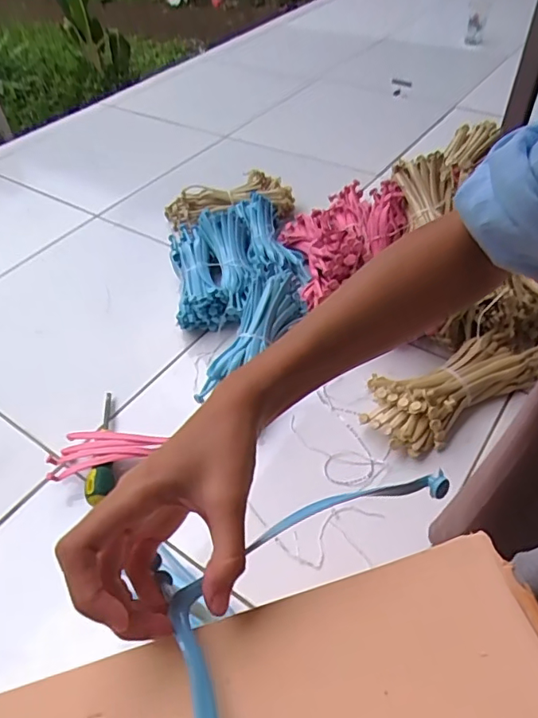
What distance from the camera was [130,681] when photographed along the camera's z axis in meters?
0.241

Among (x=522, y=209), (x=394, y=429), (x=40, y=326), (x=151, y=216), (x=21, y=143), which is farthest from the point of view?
(x=21, y=143)

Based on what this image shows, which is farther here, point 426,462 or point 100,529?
point 426,462

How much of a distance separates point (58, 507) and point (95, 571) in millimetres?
417

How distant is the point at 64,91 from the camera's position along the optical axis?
2.055 meters

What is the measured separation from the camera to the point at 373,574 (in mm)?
267

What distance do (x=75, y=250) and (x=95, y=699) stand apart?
2.538 ft

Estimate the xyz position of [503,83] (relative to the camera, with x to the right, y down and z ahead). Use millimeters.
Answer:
(574, -674, 1259)

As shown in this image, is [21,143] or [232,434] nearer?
[232,434]

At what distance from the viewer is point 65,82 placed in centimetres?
202.8

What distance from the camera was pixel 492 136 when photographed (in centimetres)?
85.8

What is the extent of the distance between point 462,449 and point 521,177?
396 millimetres

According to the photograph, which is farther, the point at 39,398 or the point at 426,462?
the point at 39,398

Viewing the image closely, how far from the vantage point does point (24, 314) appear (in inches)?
33.33

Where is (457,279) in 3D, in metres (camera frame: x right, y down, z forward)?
(0.121, -0.051, 0.329)

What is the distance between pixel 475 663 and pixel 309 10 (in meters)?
2.361

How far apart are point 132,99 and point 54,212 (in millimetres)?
597

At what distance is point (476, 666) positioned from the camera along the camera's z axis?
0.775 feet

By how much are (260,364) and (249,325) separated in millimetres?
369

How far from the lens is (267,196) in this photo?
0.859 metres

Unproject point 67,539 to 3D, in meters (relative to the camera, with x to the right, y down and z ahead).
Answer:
(-0.087, 0.078, 0.221)

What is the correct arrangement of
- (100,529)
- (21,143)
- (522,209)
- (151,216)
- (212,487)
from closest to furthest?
1. (100,529)
2. (212,487)
3. (522,209)
4. (151,216)
5. (21,143)

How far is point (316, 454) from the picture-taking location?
0.591m
